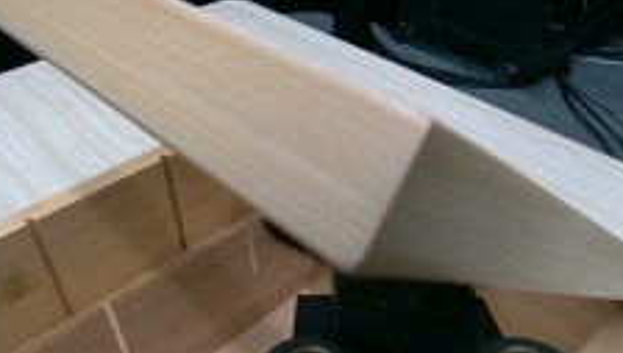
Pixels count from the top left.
Along the camera's viewing axis, the surface at (518, 162) is 16.9 in out.
The surface at (126, 204) is at a depth of 11.7 in.
Looking through the camera, the surface at (565, 90) is about 72.8 in away.
The camera is separated from the surface at (588, 120) by 67.5 in.
